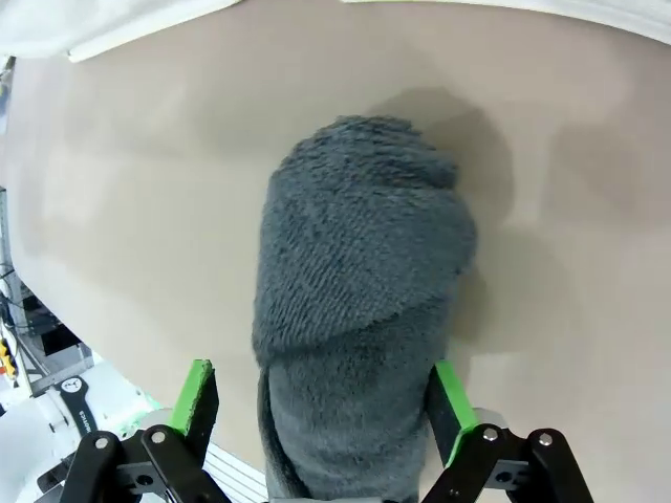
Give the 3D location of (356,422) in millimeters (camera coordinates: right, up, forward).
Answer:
(7, -57, 124)

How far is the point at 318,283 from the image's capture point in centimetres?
10.8

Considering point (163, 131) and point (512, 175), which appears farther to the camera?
point (163, 131)

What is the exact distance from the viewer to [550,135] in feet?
0.42

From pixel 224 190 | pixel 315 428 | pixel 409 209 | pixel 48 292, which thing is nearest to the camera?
pixel 409 209

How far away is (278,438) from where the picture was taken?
145 mm

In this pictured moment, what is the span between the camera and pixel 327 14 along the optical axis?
0.16 meters

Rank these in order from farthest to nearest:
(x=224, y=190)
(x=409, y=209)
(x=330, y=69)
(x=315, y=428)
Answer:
(x=224, y=190) > (x=330, y=69) > (x=315, y=428) > (x=409, y=209)

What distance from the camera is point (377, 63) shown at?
0.15m

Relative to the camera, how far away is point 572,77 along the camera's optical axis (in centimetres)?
11.6

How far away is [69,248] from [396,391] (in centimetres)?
40.8

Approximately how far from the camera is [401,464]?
0.14m

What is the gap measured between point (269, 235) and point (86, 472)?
3.43 inches

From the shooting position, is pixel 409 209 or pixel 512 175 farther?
pixel 512 175

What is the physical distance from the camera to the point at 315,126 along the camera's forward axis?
0.582 feet

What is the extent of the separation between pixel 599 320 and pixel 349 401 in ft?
0.36

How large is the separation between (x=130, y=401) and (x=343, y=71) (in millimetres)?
593

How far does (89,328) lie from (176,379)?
0.18m

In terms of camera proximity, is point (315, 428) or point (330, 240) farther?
point (315, 428)

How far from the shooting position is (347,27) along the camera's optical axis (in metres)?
0.16

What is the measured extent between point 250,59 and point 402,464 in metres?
0.21

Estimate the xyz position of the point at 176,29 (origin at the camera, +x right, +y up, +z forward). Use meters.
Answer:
(-0.108, 0.156, 0.209)

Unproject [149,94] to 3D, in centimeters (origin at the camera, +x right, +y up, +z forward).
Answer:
(-13.5, 11.9, 23.4)
